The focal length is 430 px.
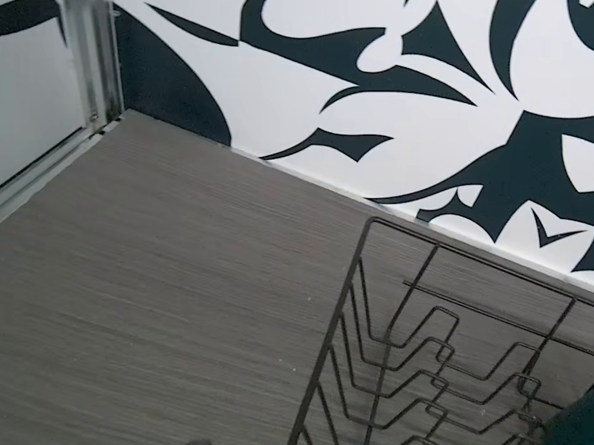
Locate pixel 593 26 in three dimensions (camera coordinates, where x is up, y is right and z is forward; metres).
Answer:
(0.190, 0.298, 0.375)

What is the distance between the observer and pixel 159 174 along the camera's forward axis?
0.54 m

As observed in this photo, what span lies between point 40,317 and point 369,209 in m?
0.33

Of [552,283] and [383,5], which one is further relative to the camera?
[552,283]

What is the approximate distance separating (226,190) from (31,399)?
9.81 inches

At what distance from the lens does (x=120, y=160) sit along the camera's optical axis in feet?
1.80

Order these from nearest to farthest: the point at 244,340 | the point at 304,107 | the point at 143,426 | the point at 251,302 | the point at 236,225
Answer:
the point at 143,426, the point at 244,340, the point at 251,302, the point at 236,225, the point at 304,107

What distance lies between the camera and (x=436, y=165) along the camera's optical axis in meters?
0.54

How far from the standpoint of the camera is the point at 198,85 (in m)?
0.59

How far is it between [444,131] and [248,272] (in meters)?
0.27

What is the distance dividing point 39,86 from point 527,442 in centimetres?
61.3

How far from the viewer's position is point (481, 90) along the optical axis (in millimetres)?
457

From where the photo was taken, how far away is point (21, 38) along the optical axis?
0.52 metres

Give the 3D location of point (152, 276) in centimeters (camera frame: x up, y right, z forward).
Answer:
(-4.7, -12.4, 45.6)

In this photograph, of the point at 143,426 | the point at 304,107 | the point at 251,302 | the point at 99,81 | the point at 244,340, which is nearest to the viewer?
the point at 143,426

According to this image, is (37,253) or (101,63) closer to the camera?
(37,253)

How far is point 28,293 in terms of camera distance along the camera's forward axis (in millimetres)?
433

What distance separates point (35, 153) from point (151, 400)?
1.123 ft

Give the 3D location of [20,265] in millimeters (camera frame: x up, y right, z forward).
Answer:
(-34, -221, 450)

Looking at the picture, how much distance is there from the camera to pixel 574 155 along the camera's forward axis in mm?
457

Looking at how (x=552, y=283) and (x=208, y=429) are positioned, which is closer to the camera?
(x=208, y=429)

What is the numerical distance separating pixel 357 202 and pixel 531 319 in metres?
0.26

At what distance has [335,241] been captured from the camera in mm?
514
